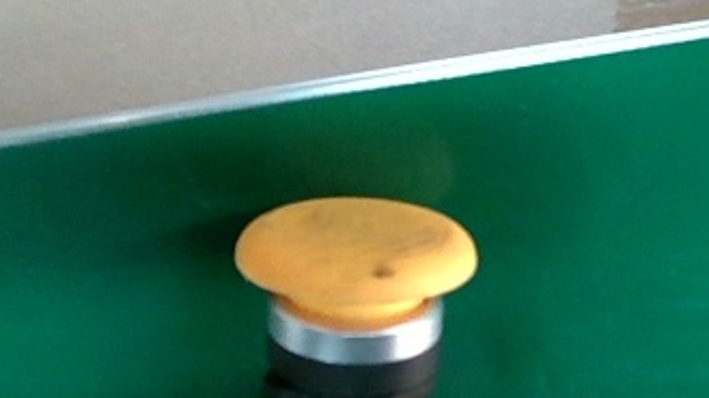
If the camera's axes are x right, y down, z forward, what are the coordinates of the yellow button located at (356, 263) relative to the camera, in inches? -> [-0.2, 0.5, 5.4]
